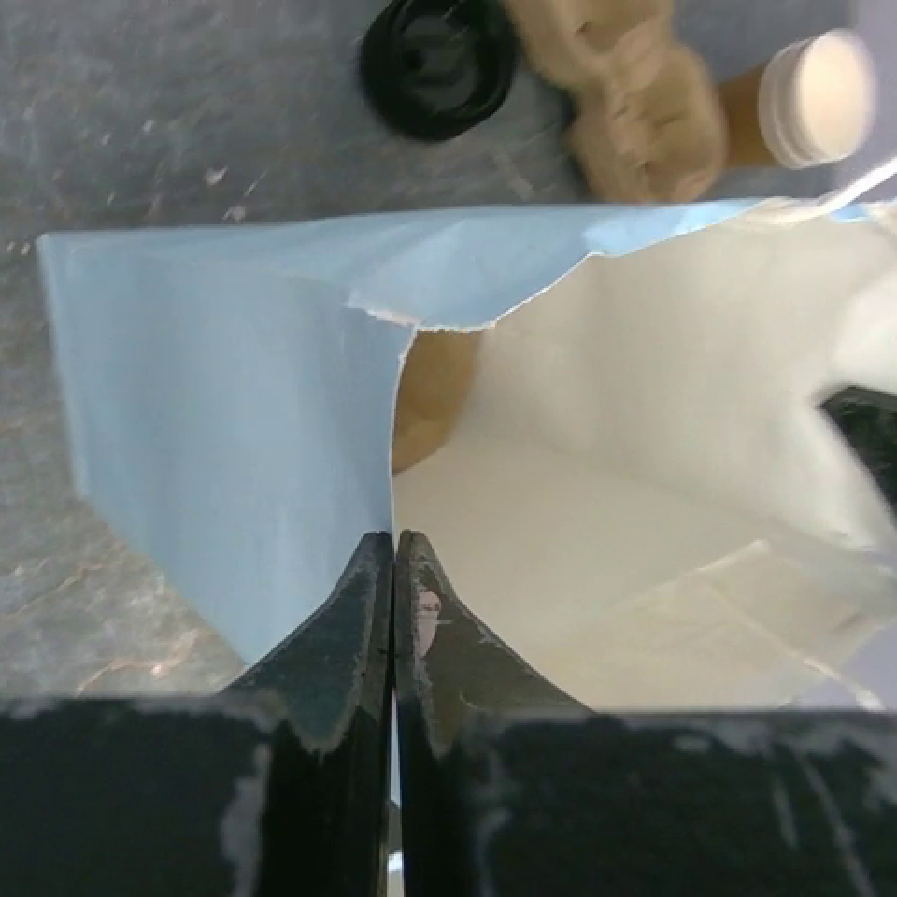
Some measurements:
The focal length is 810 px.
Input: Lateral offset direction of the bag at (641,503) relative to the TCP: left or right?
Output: Right.
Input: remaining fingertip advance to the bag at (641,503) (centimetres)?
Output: 11.4 cm.
